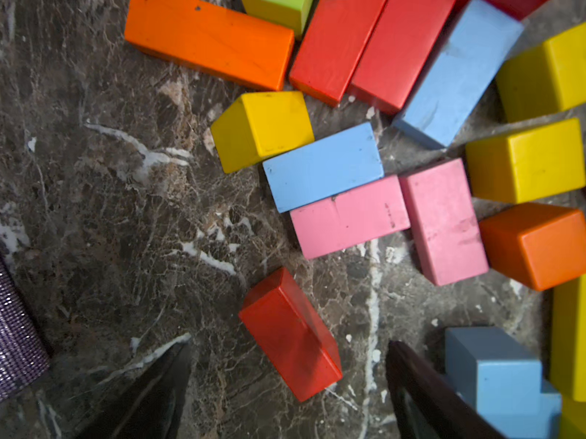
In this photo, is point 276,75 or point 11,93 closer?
point 276,75

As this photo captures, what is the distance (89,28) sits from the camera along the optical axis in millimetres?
139

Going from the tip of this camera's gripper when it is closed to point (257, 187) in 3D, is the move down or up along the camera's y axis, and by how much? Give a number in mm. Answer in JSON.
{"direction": "up", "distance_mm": 67}

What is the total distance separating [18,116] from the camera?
14.9 centimetres

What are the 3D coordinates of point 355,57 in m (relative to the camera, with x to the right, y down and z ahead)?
(0.031, -0.076, 0.122)

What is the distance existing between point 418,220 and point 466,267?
0.114 ft

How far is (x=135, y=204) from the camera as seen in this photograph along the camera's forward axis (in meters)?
0.155

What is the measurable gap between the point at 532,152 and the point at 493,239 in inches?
1.74

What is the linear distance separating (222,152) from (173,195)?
0.043 metres

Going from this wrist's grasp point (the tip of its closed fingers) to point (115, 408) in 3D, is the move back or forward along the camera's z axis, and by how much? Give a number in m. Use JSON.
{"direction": "back", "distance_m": 0.033}

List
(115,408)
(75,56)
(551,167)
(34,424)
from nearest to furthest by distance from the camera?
(115,408), (551,167), (75,56), (34,424)

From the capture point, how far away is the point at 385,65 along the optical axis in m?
0.123

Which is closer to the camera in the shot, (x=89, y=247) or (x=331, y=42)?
(x=331, y=42)

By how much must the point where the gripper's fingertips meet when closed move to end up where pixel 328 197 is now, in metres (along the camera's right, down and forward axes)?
(0.023, -0.060, 0.038)

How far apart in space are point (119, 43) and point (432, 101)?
17.9cm

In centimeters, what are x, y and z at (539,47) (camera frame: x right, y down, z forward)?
(10.5, -6.9, 10.8)

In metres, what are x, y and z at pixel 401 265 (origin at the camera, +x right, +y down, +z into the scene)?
(0.066, 0.026, 0.153)

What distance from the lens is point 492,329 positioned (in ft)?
0.498

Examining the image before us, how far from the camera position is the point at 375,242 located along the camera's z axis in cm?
15.2

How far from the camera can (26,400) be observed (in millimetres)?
184

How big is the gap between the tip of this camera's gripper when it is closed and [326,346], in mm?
49

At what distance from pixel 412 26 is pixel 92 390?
29.8 cm

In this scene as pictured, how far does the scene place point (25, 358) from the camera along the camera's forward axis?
155 millimetres

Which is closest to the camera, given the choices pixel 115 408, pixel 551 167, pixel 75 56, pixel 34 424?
pixel 115 408

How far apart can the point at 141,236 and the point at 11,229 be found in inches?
3.72

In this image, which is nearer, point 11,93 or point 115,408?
point 115,408

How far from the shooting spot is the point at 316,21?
0.120m
